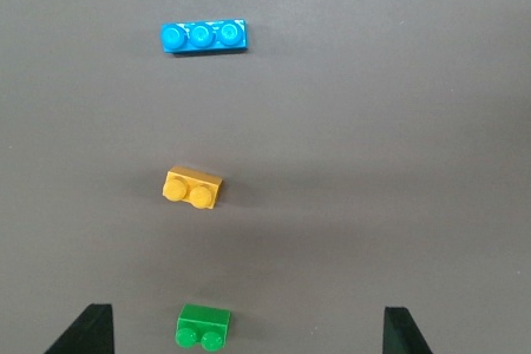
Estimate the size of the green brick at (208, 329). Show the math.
Physical size ≈ 6.3 cm
Endpoints: (177, 324), (227, 332)
Size in the image = √((227 − 177)² + (332 − 324)²) = 51 px
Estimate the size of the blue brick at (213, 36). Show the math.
Physical size ≈ 9.3 cm
Endpoints: (161, 40), (245, 34)
Size in the image = √((245 − 161)² + (40 − 34)²) = 84 px
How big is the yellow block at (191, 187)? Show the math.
Physical size ≈ 6.0 cm
Endpoints: (166, 180), (216, 195)
Size in the image = √((216 − 166)² + (195 − 180)²) = 52 px
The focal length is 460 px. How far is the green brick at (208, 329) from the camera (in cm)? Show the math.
Distance = focal length × physical size / size in the image = 460 × 6.3 / 51 = 56.8 cm
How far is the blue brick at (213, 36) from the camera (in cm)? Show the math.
Distance = focal length × physical size / size in the image = 460 × 9.3 / 84 = 50.9 cm
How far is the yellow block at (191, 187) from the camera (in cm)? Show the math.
Distance = focal length × physical size / size in the image = 460 × 6.0 / 52 = 53.1 cm
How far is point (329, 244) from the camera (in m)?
0.59
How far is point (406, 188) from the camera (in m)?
0.58
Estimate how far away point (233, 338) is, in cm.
61.3
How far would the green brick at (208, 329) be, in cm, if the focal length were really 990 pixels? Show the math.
Distance = focal length × physical size / size in the image = 990 × 6.3 / 51 = 122.3 cm
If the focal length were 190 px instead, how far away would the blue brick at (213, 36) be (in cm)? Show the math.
Distance = focal length × physical size / size in the image = 190 × 9.3 / 84 = 21.0 cm
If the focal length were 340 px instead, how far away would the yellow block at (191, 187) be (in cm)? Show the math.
Distance = focal length × physical size / size in the image = 340 × 6.0 / 52 = 39.2 cm
